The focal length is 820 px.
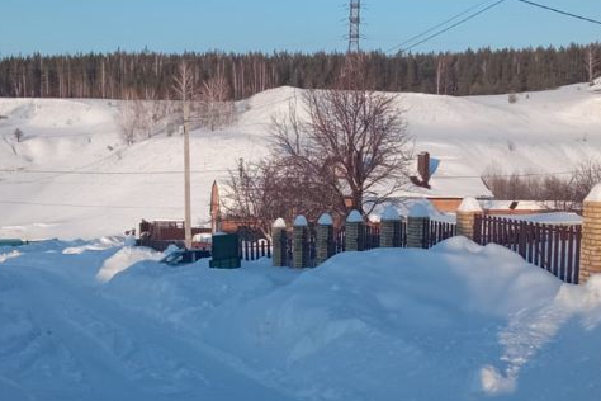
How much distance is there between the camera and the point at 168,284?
18.9m

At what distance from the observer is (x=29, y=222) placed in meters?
58.3

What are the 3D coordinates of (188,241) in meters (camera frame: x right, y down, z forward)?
(-4.31, 1.58, 31.06)

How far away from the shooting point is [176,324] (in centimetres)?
1559

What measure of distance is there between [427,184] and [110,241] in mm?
21240

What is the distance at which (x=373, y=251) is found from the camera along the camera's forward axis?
15.4 m

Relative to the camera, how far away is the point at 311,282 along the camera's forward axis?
14.2 metres

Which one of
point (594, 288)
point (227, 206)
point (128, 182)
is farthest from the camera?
point (128, 182)

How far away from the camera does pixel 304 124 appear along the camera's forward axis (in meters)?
31.4

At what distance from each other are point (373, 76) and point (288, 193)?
21.2 feet

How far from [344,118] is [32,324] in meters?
15.9

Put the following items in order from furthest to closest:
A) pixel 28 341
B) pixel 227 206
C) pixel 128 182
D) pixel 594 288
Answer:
pixel 128 182 > pixel 227 206 > pixel 28 341 > pixel 594 288

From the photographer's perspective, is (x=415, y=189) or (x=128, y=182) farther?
(x=128, y=182)

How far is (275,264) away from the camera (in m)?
22.6

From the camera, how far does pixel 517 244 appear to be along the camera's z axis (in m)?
14.7

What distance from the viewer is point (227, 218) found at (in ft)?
132

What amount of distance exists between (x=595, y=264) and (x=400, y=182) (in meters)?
21.5

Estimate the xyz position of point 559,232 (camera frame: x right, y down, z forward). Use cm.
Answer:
(421, 54, 1346)

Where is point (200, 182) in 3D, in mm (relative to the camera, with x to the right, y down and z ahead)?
(-7808, -1415, 63730)

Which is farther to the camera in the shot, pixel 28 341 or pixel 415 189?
pixel 415 189

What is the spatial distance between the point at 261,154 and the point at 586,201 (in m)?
57.2

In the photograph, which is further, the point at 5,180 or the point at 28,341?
the point at 5,180

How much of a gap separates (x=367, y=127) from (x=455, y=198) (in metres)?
23.3
